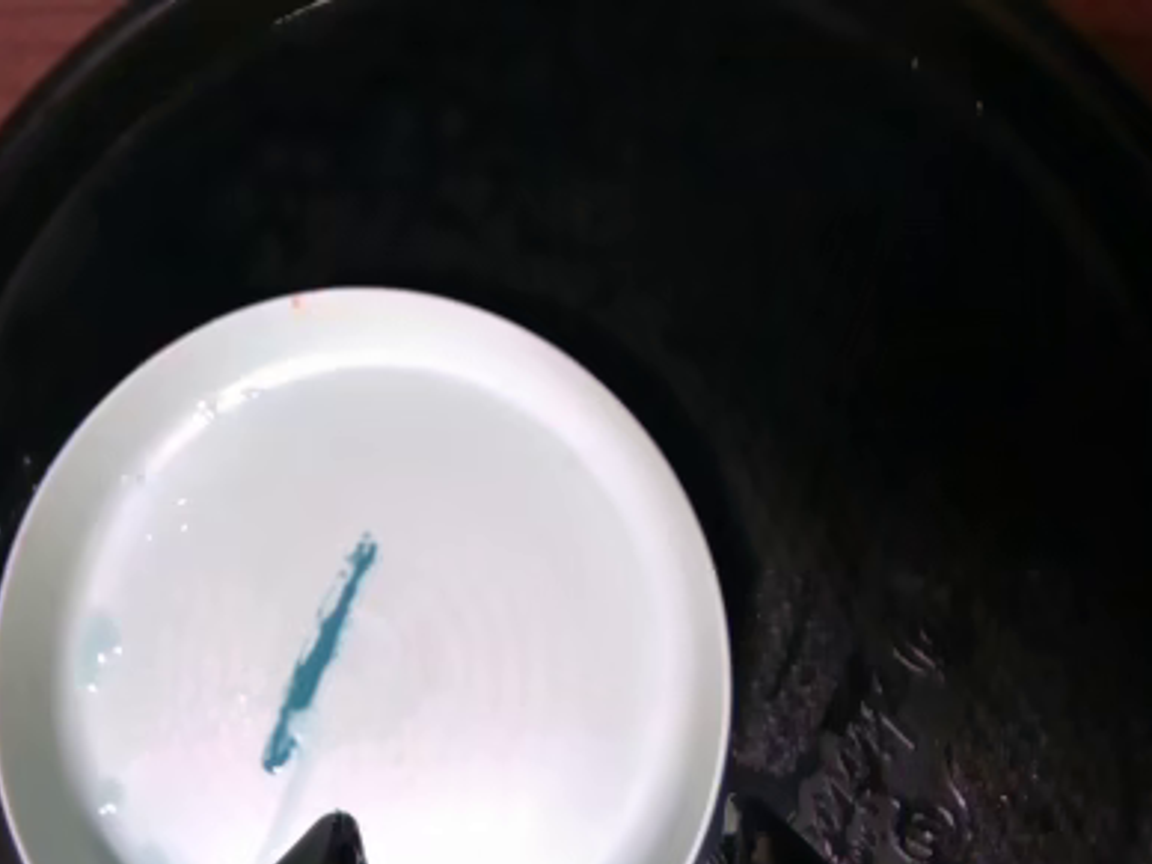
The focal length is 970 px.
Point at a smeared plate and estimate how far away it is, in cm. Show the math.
Position in the image: (363, 607)
Edges: (4, 574), (718, 765)
Size in the image = sqrt((718 - 4)^2 + (765 - 574)^2) = 739 px
True size: about 18.6 cm
Depth = focal length * true size / size in the image = 970 * 18.6 / 739 = 24.4 cm
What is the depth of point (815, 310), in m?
0.22
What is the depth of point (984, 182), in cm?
21.6
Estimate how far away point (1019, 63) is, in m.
0.21
